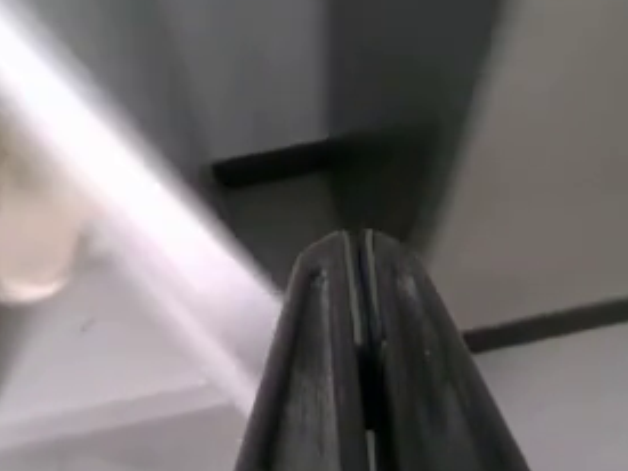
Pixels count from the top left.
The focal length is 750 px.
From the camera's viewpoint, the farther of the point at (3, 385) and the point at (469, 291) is the point at (3, 385).
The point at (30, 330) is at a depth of 87.9 centimeters.
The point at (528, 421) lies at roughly 97.8 centimeters from the camera.
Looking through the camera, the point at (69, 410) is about 83.4 centimeters away.
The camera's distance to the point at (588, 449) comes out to 97.0 centimeters.
